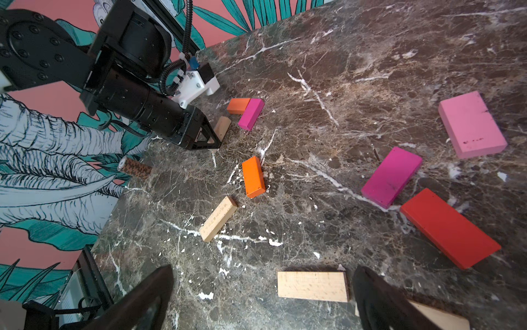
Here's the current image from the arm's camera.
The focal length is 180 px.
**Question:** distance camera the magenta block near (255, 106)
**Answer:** Close to 37 centimetres.

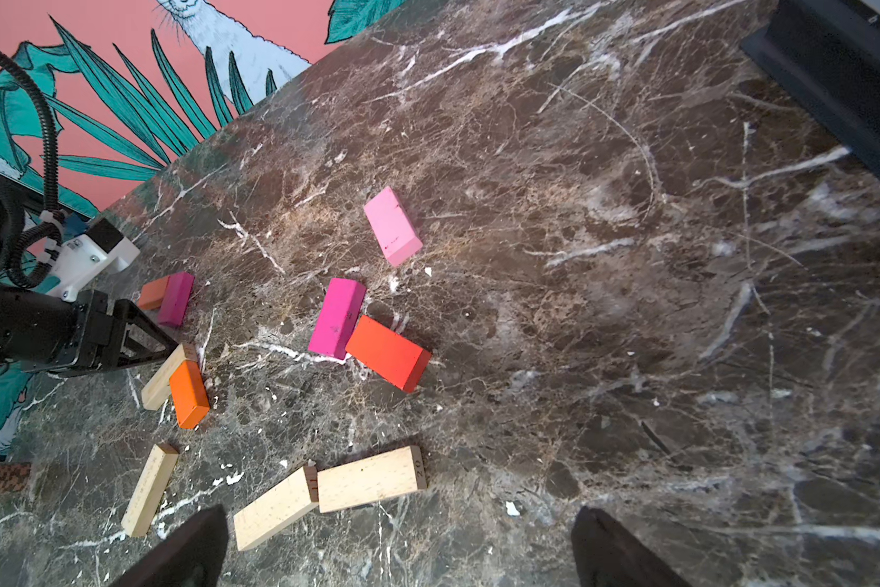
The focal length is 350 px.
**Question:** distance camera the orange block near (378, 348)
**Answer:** Close to 26 centimetres.

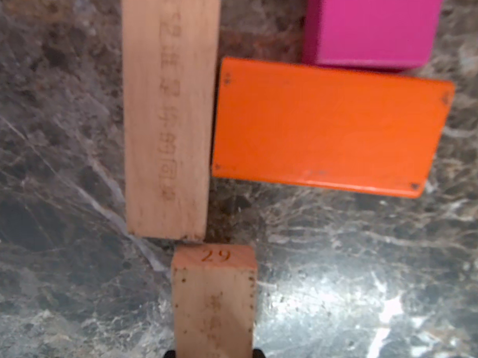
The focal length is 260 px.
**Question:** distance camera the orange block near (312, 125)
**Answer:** Close to 7 centimetres.

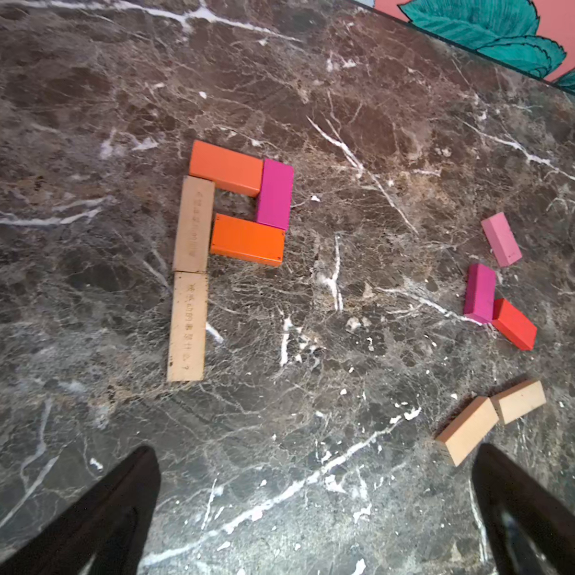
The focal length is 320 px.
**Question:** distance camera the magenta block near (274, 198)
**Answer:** Close to 29 centimetres.

